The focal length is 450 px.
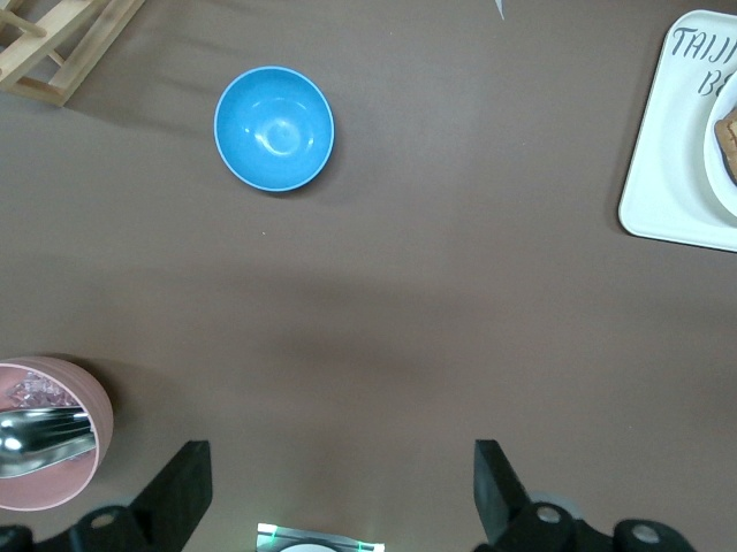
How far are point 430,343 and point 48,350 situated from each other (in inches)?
20.64

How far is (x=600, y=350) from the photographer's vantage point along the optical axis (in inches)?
24.05

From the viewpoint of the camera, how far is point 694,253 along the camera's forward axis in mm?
584

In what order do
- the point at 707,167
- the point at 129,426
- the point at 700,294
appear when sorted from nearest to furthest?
1. the point at 707,167
2. the point at 700,294
3. the point at 129,426

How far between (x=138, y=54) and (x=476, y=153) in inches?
16.77

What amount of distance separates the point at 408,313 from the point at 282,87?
0.319 meters

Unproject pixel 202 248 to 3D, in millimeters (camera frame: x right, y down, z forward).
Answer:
(-222, -42, 580)

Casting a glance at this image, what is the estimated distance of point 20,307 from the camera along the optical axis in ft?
1.954

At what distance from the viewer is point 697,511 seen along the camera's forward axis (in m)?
0.660

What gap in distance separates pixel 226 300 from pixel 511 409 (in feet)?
1.390

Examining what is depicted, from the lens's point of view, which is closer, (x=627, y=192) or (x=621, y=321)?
(x=627, y=192)

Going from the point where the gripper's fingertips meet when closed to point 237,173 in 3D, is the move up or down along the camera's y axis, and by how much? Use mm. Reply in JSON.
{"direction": "up", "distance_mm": 187}

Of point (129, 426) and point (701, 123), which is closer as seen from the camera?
point (701, 123)

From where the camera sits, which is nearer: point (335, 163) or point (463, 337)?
point (335, 163)

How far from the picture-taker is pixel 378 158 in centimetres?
55.8

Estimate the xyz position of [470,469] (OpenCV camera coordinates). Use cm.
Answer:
(14.3, 27.6, 64.9)

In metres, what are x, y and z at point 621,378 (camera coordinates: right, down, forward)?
(0.347, 0.137, 0.618)

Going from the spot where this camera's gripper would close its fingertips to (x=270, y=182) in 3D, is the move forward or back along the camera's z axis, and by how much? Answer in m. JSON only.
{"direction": "forward", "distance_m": 0.370}

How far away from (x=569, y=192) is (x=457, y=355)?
259mm

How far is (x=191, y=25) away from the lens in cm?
52.4

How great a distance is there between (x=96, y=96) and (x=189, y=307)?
284 mm

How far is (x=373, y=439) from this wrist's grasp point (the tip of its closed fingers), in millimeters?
503

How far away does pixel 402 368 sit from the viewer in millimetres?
616

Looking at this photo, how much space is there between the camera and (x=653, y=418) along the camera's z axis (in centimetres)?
62.9

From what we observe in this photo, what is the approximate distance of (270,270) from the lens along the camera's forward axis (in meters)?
0.587

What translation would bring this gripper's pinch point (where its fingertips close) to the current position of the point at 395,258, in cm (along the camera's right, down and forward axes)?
(4.0, -9.2, 42.0)

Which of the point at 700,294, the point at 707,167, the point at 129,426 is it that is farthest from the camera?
the point at 129,426
